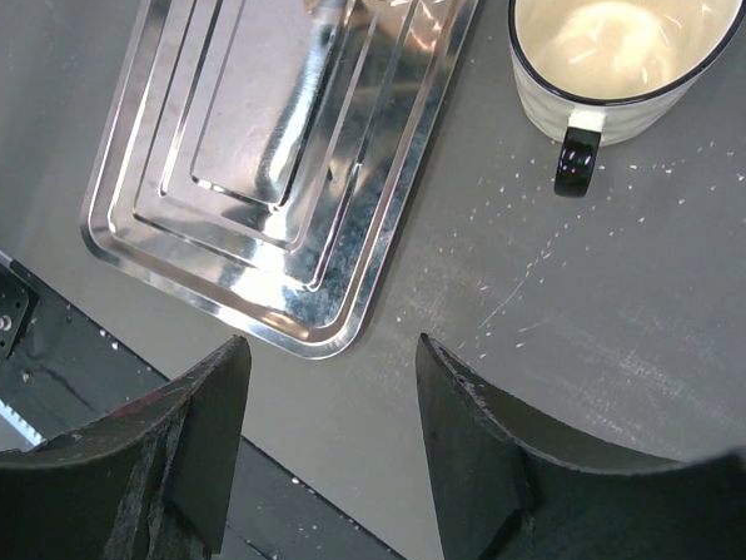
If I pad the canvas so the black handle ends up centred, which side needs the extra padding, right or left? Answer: Right
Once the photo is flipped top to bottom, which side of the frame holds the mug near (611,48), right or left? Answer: Right
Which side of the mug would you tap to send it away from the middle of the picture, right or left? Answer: Left
